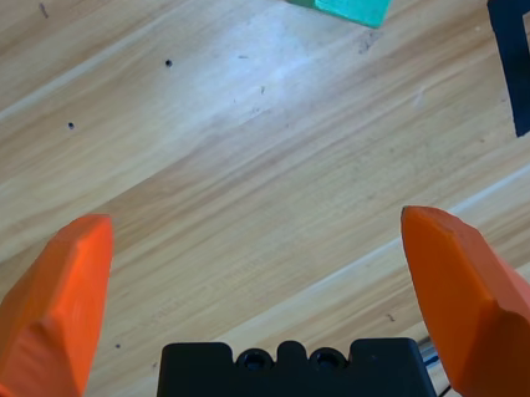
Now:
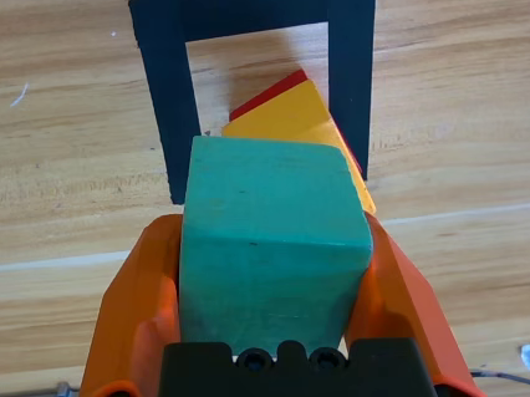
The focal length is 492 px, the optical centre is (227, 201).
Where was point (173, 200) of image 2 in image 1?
[517, 134]
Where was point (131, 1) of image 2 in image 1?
[488, 2]
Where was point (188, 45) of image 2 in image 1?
[524, 17]
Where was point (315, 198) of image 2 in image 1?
out of view
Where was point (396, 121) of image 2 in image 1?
out of view
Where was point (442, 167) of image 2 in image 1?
out of view
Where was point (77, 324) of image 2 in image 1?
hidden
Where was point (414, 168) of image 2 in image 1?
out of view
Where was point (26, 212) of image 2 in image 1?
[419, 184]
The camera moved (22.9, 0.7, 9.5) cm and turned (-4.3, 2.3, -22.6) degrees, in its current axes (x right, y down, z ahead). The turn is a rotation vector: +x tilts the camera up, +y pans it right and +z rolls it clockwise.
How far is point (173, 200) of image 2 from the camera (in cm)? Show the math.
Match in image 1: (517, 134)
Lens distortion: small
Corrected for the turn = (517, 134) rotated by (4.3, -2.3, 22.6) degrees = (503, 210)
Parallax in x = 503 - 173 = 330 px
Pixels from centre = 503 - 227 = 276 px
Depth = (focal length * move right - pixels from centre * move ahead) / parallax = (492 * 22.9 - 276 * 9.5) / 330 = (11266.8 - 2622) / 330 = 8644.8 / 330 = 26.2 cm
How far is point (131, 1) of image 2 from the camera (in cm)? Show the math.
Match in image 1: (488, 2)
Lens distortion: small
Corrected for the turn = (488, 2) rotated by (4.3, -2.3, 22.6) degrees = (533, 78)
Parallax in x = 533 - 131 = 402 px
Pixels from centre = 533 - 227 = 306 px
Depth = (focal length * move right - pixels from centre * move ahead) / parallax = (492 * 22.9 - 306 * 9.5) / 402 = (11266.8 - 2907) / 402 = 8359.8 / 402 = 20.8 cm
